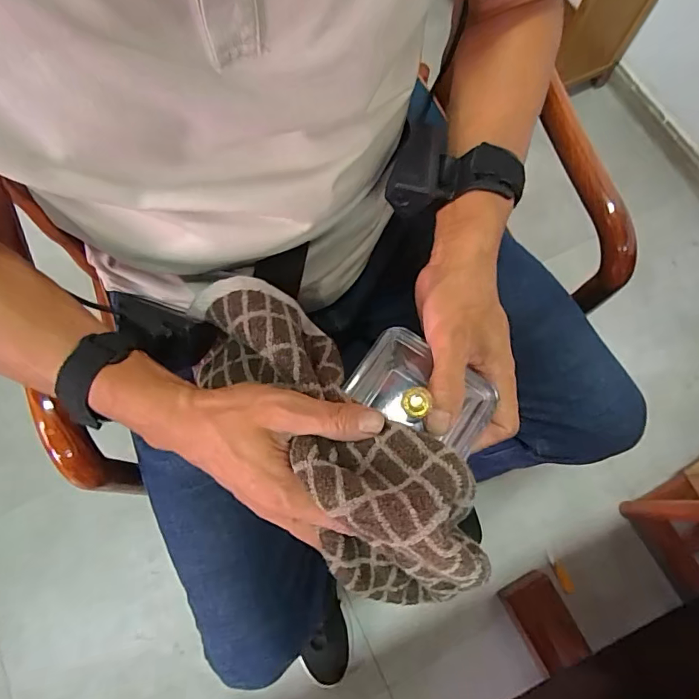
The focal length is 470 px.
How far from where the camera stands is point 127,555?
0.912 metres

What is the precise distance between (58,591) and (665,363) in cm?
133.6

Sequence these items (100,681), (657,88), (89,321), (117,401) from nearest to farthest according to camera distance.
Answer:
(117,401), (89,321), (100,681), (657,88)

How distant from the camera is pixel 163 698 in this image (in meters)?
0.822

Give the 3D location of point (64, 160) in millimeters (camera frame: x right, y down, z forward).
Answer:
(-151, -100, 247)

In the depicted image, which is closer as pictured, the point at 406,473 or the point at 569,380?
the point at 406,473

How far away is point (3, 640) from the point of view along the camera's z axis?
852 millimetres

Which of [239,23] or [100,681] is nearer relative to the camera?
[239,23]

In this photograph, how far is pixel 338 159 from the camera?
1.015 feet

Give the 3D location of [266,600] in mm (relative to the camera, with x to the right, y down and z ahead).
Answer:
(-75, 226, 419)

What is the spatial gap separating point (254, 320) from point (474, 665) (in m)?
0.827

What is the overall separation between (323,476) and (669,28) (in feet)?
4.408

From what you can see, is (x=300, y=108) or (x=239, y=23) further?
(x=300, y=108)

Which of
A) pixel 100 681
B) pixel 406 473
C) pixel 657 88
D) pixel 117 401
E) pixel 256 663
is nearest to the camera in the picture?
pixel 406 473

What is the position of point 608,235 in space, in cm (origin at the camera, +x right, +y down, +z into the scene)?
(25.2, -11.1, 45.3)

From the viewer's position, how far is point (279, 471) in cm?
26.8

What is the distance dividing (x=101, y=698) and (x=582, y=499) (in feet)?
3.177

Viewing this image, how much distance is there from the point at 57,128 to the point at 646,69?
4.485 ft

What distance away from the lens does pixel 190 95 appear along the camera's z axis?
0.232 metres

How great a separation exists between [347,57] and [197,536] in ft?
1.290

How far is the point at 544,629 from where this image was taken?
2.649 feet

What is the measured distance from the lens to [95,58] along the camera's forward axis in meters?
0.198

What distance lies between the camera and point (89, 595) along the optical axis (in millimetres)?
878
